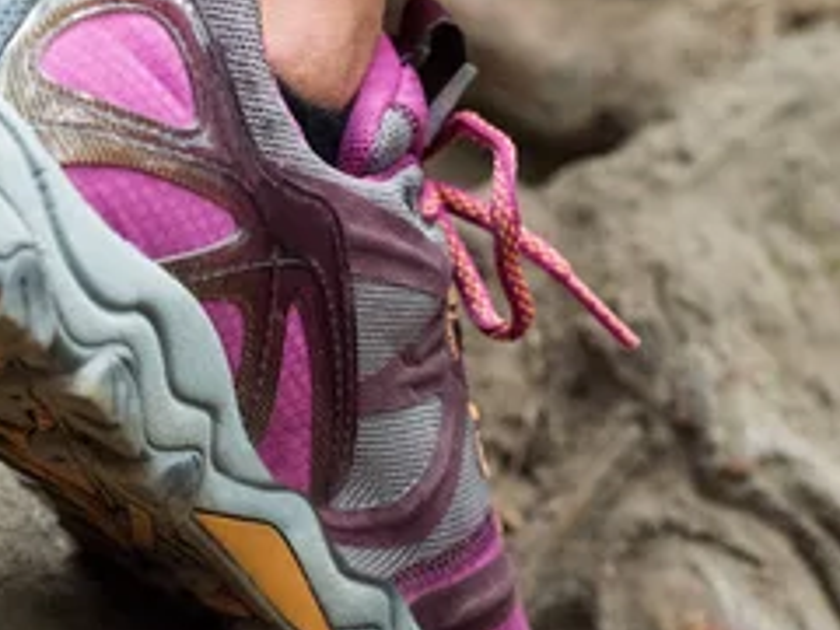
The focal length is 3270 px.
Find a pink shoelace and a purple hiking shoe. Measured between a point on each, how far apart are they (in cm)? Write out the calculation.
Pink shoelace: pixel (505, 239), depth ≈ 87.4 cm
Purple hiking shoe: pixel (190, 306), depth ≈ 77.1 cm
Difference across the image ≈ 7.9 cm
Depth difference = 87.4 - 77.1 = 10.3 cm
Distance = sqrt(difference across the image^2 + depth difference^2) = sqrt(7.9^2 + 10.3^2) = 13.0 cm
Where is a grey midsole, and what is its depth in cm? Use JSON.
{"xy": [148, 341], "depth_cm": 75.7}
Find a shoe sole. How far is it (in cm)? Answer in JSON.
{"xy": [82, 383], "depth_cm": 73.6}
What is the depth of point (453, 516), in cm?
86.3
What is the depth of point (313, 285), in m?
0.812
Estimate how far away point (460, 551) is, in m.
0.867
